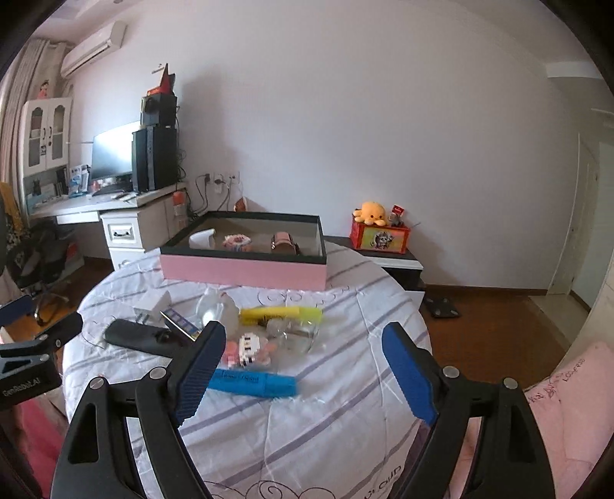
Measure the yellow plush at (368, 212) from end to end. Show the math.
Actual span ≈ 18.4 cm
Edges: (353, 212), (385, 214)
Span in pixels = √((385 - 353)² + (214 - 212)²) = 32 px
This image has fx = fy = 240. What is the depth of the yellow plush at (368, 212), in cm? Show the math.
Distance from the camera = focal length × actual span / span in pixels = 240 × 18.4 / 32 = 138.0 cm
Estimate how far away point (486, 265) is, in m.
1.58
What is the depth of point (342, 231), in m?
1.51
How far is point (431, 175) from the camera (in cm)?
131.8
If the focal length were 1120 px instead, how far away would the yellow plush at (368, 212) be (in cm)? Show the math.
Distance from the camera = focal length × actual span / span in pixels = 1120 × 18.4 / 32 = 644.0 cm
